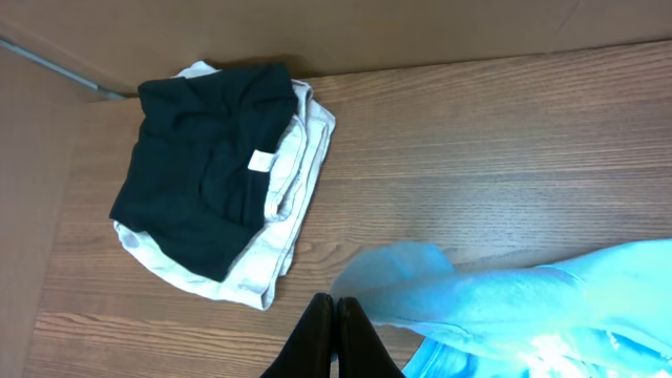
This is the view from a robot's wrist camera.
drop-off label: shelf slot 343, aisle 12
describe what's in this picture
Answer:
A black gripper is over a light blue cloth on a brown wood-grain surface, with a stack of dark and white fabric at the upper left.
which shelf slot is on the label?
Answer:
slot 343
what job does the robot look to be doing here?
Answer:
folding laundry
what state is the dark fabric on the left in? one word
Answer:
folded
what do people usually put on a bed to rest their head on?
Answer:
a pillow
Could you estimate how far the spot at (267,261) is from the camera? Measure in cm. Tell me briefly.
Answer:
Approximately 41.1 cm.
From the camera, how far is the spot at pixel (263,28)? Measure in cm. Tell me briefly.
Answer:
The camera is 41.6 cm from the spot at pixel (263,28).
